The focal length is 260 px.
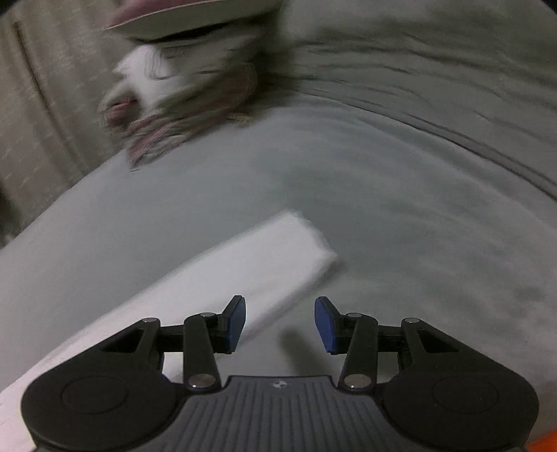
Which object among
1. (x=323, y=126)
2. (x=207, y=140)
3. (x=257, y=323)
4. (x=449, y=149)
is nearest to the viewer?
(x=257, y=323)

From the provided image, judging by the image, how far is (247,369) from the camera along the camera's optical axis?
0.163m

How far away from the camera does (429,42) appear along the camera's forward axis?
0.760 ft

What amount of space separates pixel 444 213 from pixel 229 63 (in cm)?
58.8

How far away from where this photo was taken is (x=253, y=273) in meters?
0.228

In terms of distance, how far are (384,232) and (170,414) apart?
0.649 ft

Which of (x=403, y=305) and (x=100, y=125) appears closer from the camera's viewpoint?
(x=403, y=305)

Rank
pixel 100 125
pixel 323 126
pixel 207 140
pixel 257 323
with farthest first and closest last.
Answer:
pixel 100 125, pixel 207 140, pixel 323 126, pixel 257 323

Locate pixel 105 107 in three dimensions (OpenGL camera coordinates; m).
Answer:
(-0.514, 0.363, -0.604)

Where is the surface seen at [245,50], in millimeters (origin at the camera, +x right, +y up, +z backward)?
(-81, 442, -552)

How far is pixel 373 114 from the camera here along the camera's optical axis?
0.337m

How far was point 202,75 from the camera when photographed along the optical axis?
534mm

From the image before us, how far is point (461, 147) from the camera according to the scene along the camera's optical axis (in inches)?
8.82

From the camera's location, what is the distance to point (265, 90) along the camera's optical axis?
66.3cm

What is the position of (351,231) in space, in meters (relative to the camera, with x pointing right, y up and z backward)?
(0.062, -0.004, -0.218)

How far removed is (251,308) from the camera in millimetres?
202

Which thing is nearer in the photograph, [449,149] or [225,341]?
[225,341]

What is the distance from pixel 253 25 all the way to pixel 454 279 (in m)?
0.681

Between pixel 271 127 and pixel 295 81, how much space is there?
0.201 m

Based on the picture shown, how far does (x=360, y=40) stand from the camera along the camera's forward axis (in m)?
0.333

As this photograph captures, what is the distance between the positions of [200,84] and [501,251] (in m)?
0.643

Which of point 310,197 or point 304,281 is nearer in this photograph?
point 304,281

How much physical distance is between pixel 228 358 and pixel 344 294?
97 mm
